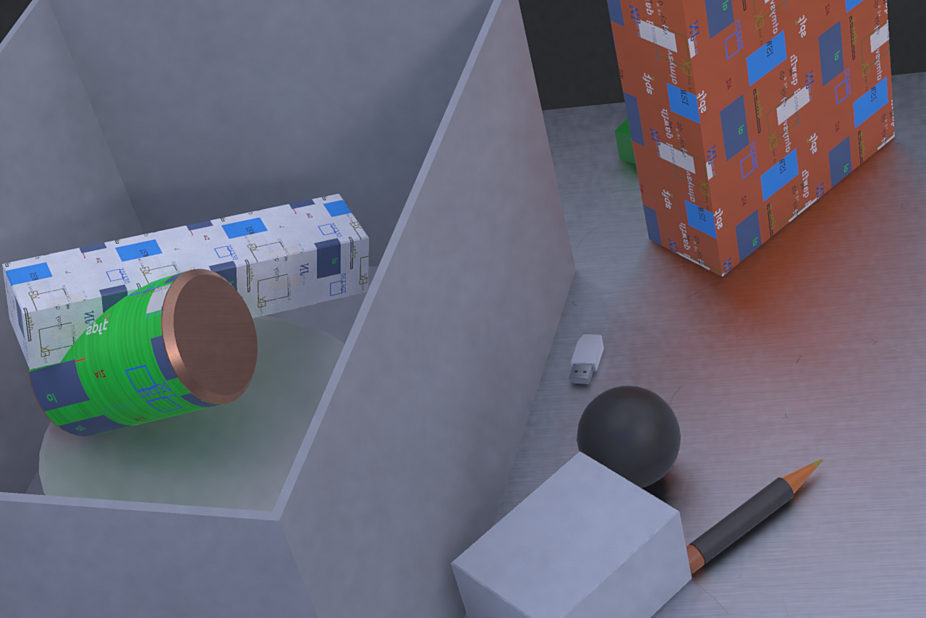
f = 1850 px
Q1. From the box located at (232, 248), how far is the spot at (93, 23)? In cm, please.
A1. 19.9 cm

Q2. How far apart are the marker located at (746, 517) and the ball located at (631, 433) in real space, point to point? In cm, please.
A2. 7.4 cm

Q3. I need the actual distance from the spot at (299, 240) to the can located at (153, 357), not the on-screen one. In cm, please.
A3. 11.7 cm

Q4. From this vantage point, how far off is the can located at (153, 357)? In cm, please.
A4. 96.3 cm

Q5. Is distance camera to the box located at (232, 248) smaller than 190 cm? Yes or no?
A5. Yes

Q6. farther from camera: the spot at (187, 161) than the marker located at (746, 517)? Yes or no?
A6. Yes

